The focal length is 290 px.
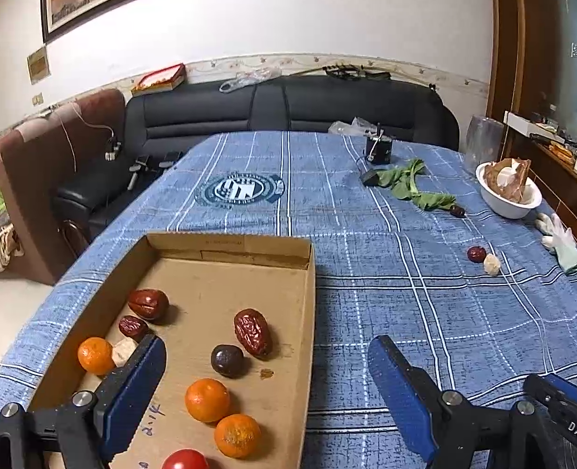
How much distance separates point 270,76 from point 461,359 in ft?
4.83

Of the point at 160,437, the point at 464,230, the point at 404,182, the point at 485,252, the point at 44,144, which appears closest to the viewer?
the point at 160,437

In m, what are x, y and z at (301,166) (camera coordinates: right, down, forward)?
(0.026, -0.135, 0.564)

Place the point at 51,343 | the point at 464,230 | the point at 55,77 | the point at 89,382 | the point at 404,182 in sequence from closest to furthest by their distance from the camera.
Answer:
the point at 89,382 < the point at 51,343 < the point at 464,230 < the point at 404,182 < the point at 55,77

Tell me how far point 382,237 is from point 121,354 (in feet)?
1.07

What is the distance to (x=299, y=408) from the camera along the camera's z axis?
173mm

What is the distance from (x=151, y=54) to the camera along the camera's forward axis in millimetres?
1404

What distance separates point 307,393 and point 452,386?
0.14m

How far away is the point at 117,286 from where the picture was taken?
0.26 meters

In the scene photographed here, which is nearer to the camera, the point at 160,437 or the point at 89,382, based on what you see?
the point at 160,437

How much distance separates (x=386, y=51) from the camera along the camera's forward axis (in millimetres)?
1289

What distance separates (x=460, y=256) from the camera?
0.34 meters

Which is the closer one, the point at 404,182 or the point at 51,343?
the point at 51,343

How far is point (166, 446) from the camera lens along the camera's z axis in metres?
0.15

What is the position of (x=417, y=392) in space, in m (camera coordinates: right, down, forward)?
(0.040, 0.047, 0.071)

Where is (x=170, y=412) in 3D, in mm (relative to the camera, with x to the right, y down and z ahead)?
(-88, 134, 174)

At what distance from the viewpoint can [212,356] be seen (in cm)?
20.5

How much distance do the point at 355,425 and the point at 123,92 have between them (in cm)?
211.6

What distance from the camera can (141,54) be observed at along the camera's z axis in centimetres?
139.9

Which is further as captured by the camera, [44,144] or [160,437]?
[44,144]

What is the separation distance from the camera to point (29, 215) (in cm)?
98.3

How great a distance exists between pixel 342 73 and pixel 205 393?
1529mm
